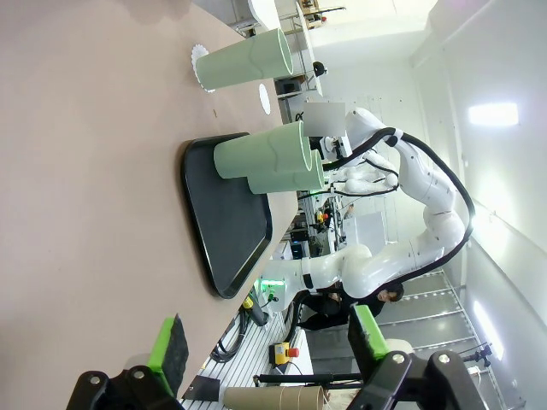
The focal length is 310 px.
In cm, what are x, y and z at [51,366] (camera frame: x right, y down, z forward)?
(-18.0, 13.0, 18.2)

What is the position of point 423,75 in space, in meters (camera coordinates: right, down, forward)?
(2.410, -2.111, 4.213)

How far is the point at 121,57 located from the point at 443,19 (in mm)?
3893

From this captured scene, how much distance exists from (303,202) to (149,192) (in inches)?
84.38

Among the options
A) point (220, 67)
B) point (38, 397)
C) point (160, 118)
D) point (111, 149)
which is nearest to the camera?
point (38, 397)

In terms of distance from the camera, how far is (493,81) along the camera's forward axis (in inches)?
87.73

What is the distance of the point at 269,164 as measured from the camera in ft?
1.635

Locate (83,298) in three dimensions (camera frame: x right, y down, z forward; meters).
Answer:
(-0.170, 0.082, 0.235)

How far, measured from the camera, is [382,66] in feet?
15.556

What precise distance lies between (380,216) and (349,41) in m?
2.456

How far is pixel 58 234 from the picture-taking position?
0.727 feet

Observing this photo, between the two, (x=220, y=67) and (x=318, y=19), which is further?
(x=318, y=19)

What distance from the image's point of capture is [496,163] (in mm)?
2572

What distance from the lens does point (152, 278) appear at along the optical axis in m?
0.337

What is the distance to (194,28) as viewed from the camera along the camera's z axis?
1.655ft

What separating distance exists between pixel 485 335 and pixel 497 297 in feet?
1.869

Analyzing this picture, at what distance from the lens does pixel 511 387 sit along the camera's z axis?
80.34 inches

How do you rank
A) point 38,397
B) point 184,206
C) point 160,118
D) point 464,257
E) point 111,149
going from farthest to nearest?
point 464,257 → point 184,206 → point 160,118 → point 111,149 → point 38,397

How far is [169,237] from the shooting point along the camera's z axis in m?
0.384

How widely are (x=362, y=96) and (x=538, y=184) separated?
3716 millimetres

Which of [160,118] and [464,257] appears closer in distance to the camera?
[160,118]

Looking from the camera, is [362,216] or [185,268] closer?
[185,268]

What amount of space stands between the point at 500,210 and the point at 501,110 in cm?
103.8
